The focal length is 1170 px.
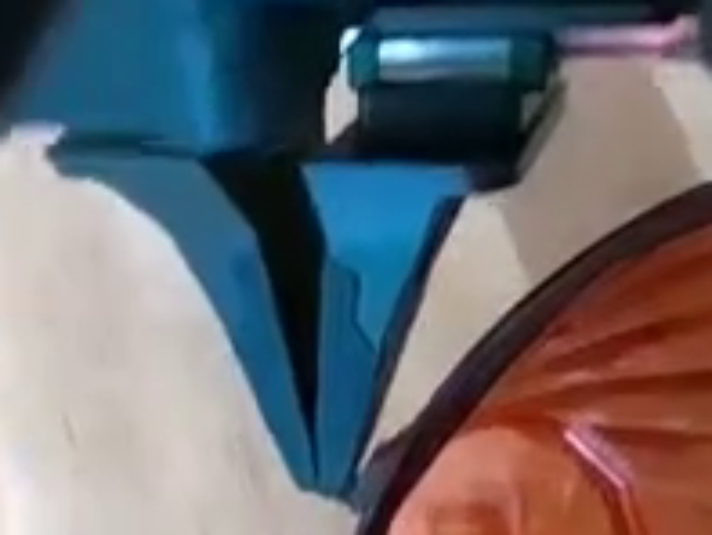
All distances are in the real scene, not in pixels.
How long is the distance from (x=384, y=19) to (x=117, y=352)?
0.429 feet

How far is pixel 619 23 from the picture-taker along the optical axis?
0.167m

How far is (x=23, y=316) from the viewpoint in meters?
0.283

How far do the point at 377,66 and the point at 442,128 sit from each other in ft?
0.042

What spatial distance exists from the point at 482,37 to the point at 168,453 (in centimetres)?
13.3

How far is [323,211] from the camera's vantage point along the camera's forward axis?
0.628ft

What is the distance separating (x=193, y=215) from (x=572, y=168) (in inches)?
4.46

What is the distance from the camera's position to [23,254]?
0.289m

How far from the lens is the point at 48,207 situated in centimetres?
29.4

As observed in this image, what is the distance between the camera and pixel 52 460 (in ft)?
0.874

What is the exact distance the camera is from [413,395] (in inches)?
10.26

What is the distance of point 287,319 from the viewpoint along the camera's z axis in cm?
20.1

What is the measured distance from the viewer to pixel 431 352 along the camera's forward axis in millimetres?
264

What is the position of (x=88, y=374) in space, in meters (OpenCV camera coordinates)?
(-0.064, 0.025, 0.274)

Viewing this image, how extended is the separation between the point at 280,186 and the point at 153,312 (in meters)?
0.093

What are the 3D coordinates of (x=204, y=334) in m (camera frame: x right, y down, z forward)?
(-0.036, 0.016, 0.274)

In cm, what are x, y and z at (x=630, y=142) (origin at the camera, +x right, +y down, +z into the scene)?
(6.1, -2.7, 27.8)
